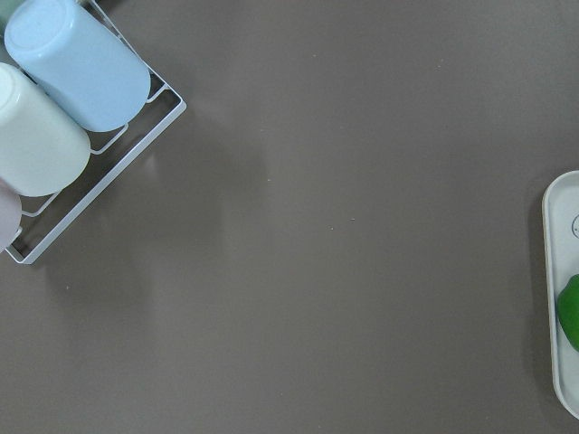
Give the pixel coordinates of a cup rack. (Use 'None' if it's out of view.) (x=105, y=183)
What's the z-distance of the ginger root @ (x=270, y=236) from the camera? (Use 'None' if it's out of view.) None
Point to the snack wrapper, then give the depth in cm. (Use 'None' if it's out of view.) None
